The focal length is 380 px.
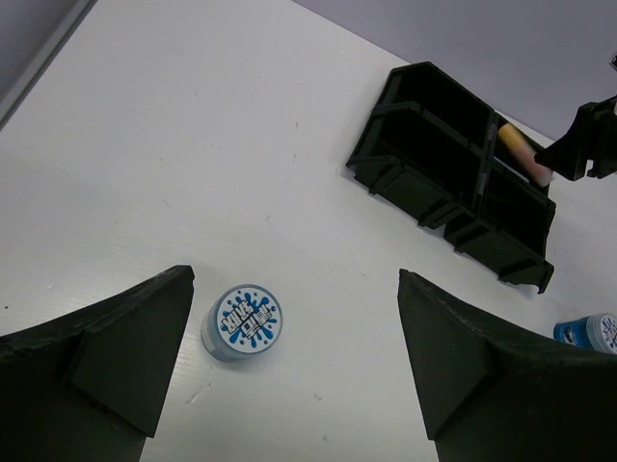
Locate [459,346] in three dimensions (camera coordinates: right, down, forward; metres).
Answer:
(0.035, 0.026, 0.087)

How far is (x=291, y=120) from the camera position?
1.772 ft

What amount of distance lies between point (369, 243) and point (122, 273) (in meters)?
0.300

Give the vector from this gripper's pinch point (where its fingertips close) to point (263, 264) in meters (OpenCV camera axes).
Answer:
(-0.046, 0.018, 0.289)

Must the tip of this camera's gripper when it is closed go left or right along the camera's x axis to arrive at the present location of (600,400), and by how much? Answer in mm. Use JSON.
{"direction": "right", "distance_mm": 44}

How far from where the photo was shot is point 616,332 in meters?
0.534

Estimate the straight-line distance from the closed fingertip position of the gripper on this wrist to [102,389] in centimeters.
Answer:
7.8

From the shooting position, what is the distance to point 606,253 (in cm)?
73.2

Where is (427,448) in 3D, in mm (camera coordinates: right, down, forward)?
(136, 245, 429)

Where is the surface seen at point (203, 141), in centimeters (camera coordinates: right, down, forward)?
(-13.0, -11.7, 47.0)

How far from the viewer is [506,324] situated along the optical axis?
89 millimetres

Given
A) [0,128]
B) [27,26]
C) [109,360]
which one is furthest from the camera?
[27,26]

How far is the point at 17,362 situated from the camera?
0.061m

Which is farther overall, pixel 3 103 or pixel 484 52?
pixel 484 52

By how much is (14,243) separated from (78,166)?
99mm

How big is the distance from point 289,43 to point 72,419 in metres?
0.627

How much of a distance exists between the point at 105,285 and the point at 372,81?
1.713ft

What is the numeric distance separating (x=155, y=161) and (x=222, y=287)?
166 mm

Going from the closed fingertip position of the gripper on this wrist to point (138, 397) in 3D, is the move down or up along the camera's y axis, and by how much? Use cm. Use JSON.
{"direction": "down", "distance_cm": 2.9}

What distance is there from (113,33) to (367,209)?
0.404m

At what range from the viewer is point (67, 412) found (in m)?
0.074

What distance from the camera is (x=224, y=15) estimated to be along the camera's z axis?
22.39 inches

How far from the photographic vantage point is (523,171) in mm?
613

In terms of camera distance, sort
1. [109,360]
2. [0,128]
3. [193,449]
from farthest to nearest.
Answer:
[0,128], [193,449], [109,360]

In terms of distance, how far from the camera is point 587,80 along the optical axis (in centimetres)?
69.3

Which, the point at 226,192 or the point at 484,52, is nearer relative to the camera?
the point at 226,192
